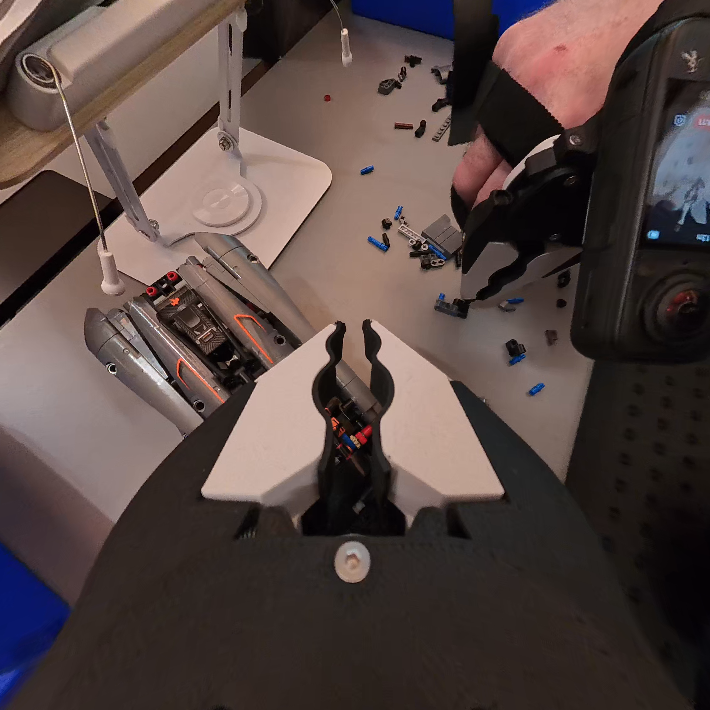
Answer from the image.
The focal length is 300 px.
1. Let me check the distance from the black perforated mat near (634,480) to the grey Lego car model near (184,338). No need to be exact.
0.34 metres
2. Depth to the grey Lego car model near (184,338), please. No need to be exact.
0.18 metres
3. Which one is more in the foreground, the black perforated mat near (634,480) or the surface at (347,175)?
the black perforated mat near (634,480)
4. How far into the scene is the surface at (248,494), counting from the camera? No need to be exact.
0.06 metres
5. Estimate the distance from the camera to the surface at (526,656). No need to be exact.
0.04 metres
